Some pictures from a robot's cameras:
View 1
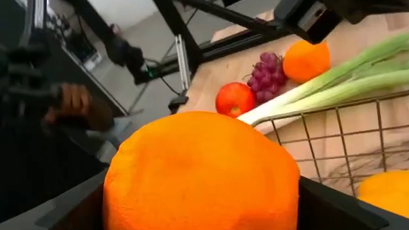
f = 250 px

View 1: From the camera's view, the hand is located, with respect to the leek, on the left.
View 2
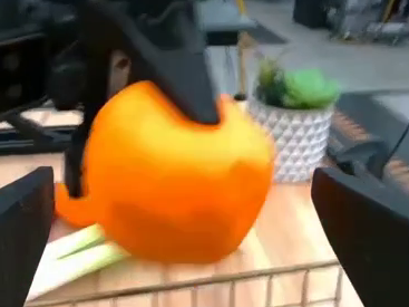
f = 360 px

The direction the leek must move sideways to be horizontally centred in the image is right.
